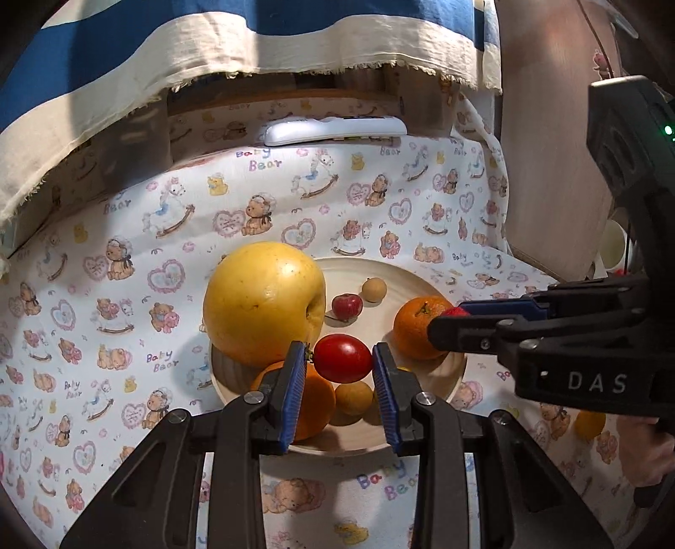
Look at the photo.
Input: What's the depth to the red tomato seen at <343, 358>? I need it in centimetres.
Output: Close to 11.0 cm.
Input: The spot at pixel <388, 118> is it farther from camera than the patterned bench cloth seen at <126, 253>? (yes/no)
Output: yes
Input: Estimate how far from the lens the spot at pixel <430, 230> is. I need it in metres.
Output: Looks like 0.327 m.
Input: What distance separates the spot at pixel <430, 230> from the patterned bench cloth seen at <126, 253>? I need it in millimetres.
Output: Close to 346 mm.
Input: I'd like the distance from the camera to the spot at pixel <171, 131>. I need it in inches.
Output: I'd estimate 9.0 in.
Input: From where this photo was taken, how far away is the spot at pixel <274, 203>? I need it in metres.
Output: Somewhere near 0.215 m.
